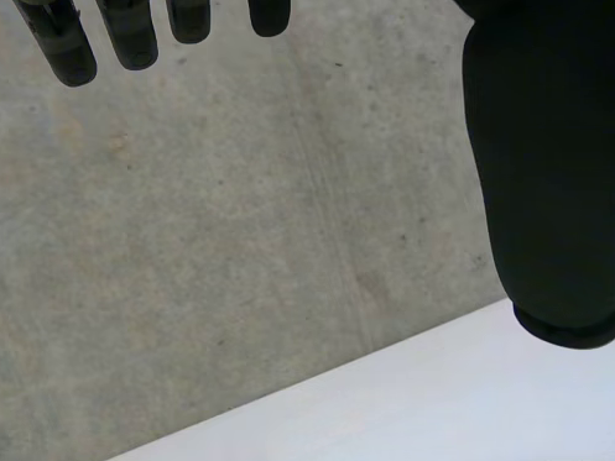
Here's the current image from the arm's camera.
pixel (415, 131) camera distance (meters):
0.732
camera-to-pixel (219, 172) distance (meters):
0.669
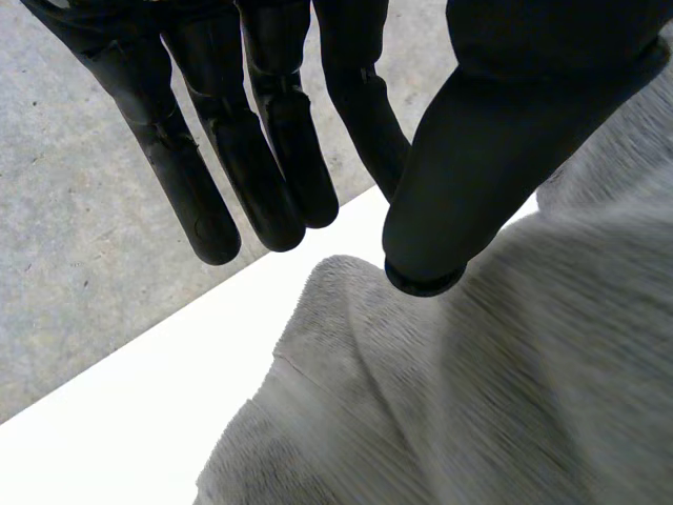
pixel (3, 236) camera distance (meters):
0.496
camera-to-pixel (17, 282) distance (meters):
0.507
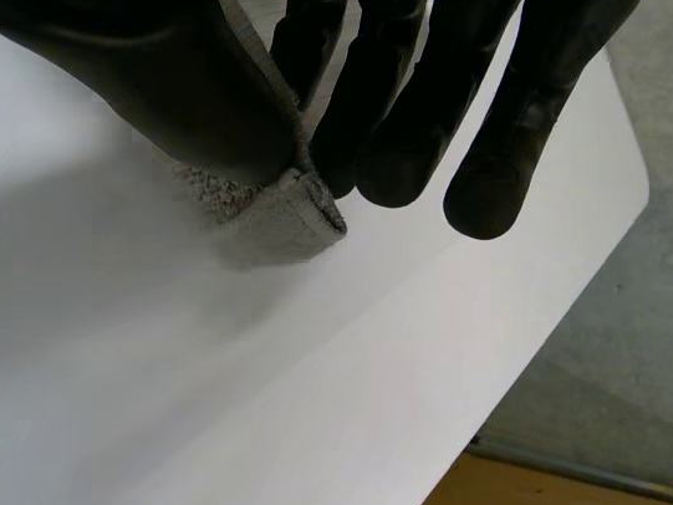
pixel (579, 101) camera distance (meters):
0.554
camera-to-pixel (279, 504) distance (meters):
0.255
